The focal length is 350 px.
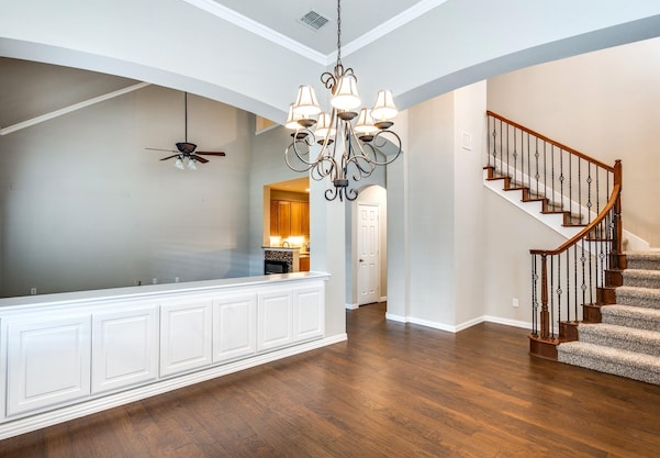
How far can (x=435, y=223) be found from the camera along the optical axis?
5.30 meters

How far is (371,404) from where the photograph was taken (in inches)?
112

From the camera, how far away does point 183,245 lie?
8150 mm

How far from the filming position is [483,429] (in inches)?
97.8

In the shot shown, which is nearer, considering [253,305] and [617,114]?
[253,305]

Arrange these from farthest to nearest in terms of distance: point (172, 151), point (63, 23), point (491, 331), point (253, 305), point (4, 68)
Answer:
point (172, 151) > point (4, 68) > point (491, 331) > point (253, 305) > point (63, 23)

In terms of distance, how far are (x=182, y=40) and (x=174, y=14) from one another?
0.21m

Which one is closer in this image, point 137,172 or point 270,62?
point 270,62

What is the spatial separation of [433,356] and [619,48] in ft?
18.4

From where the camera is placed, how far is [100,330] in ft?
8.97

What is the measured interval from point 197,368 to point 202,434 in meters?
0.92

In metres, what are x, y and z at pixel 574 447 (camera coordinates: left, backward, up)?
(-1.60, -2.28, -1.43)

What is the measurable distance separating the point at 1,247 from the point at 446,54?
7686 mm

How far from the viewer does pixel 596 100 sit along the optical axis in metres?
5.65

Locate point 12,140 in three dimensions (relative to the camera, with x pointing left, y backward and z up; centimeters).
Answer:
(574, -616, 161)

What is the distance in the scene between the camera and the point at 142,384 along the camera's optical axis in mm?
2942

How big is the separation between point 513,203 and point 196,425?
5.18m

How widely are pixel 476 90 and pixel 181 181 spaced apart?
256 inches

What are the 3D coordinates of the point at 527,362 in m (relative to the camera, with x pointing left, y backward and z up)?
(-2.17, -3.82, -1.47)

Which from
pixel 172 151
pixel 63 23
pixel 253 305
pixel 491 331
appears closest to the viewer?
pixel 63 23

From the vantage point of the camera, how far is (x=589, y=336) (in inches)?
152

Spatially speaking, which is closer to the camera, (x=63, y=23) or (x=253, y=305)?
(x=63, y=23)

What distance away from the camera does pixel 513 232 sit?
17.8ft
